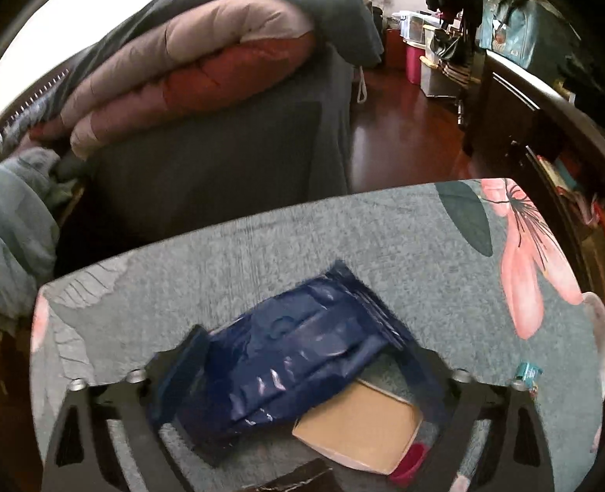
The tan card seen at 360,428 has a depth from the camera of 3.0 in.
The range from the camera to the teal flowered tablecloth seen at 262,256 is 5.9 in.
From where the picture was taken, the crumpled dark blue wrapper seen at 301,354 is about 3.5 in away.
